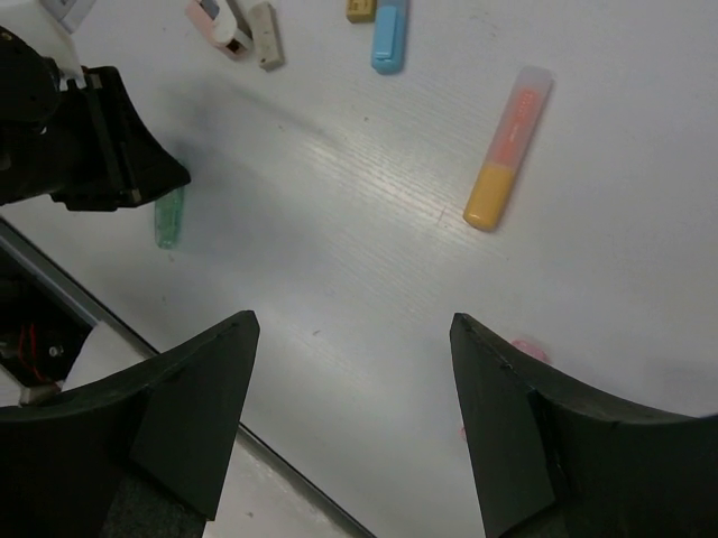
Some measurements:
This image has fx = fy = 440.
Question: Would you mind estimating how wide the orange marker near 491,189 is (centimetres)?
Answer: Close to 2.3 cm.

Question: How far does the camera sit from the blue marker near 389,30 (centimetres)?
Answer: Estimated at 33.3 cm.

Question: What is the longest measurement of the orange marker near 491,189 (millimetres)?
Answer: Around 122 mm long.

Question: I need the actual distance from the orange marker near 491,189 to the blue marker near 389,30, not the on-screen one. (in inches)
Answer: They're about 5.8 in apart.

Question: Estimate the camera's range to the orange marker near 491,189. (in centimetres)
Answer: It's 30.8 cm away.

